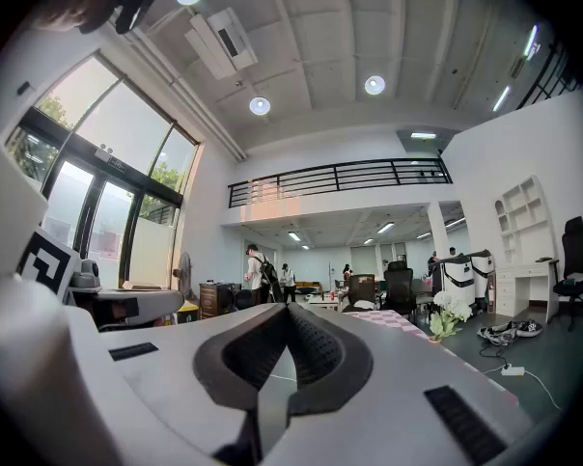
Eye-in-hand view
Operator: Estimate depth: the spot at pixel (223, 254). A rough figure will do. Say it as you would aloud.
Robot: three hundred eighty-eight centimetres
Operator: Estimate the camera's range to the spot at pixel (247, 138). A rough figure will do. Say it as you would aloud.
Robot: four hundred forty-five centimetres
Operator: How far away from the viewer does the spot at pixel (409, 163) sit? A rough figure will do. Say it as you would aloud.
Robot: three hundred seven centimetres
Operator: Can you measure the spot at pixel (226, 168) to the spot at pixel (409, 163)? A rough figure will do. Say it as you would aloud.
Robot: five hundred thirty-five centimetres
Operator: How much more depth does the spot at pixel (368, 133) have than the spot at pixel (225, 287)? A rough figure will do. Say it as you would aloud.
Robot: eighty-two centimetres
Operator: Quick one: the spot at pixel (226, 168) or the spot at pixel (254, 106), which is farther out from the camera?
Robot: the spot at pixel (226, 168)
Operator: I need the actual distance from the spot at pixel (225, 287) to the spot at pixel (254, 106), not the on-screen one. A rough figure will do. Say it as you would aloud.
Robot: four hundred forty-three centimetres
Operator: Between the spot at pixel (223, 254) and the spot at pixel (247, 138), how far is it? A rough figure will do. Say it as you would aloud.
Robot: three hundred ninety-six centimetres
